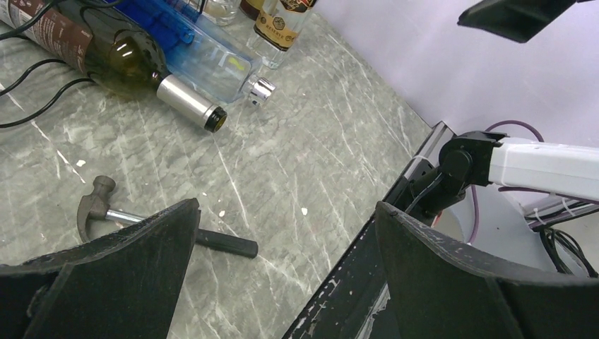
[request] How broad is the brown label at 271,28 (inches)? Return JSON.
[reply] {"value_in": 1.6}
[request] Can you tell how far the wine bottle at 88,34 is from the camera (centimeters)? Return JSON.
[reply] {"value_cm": 27.5}
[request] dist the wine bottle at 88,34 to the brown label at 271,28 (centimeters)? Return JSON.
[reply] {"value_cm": 24.9}
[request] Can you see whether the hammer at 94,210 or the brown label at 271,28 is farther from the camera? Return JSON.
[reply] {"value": "brown label"}
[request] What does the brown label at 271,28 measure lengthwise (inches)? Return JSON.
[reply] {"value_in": 2.5}
